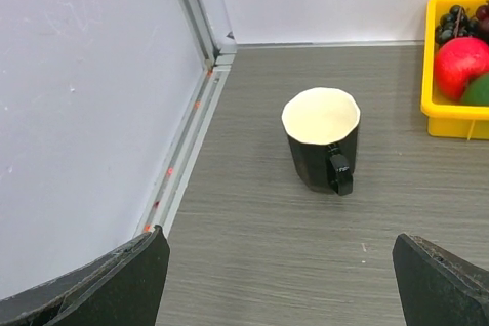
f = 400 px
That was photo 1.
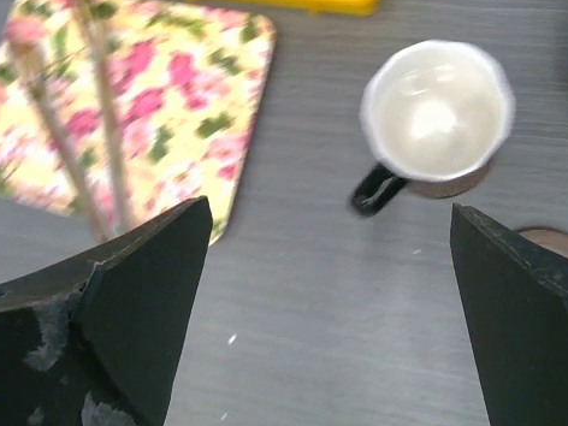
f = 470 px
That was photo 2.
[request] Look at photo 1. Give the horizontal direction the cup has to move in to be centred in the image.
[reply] Left
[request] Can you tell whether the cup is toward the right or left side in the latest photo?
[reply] Right
